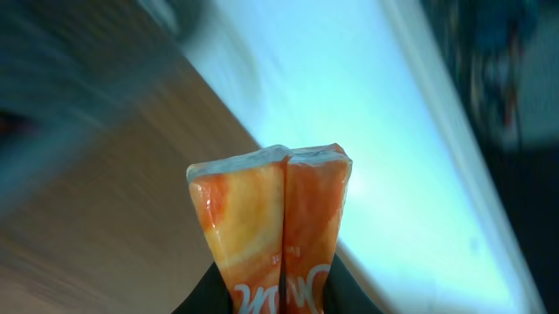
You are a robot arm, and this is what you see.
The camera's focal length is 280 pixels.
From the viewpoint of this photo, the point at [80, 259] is 38.9 cm away.
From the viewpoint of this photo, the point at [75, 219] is 39.2 cm away.
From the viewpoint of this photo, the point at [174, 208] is 49.4 cm away.
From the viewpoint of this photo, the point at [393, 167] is 52.8 cm away.
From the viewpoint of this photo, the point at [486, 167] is 50.1 cm away.
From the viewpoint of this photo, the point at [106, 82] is 45.1 cm away.
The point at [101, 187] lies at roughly 42.1 cm from the camera.
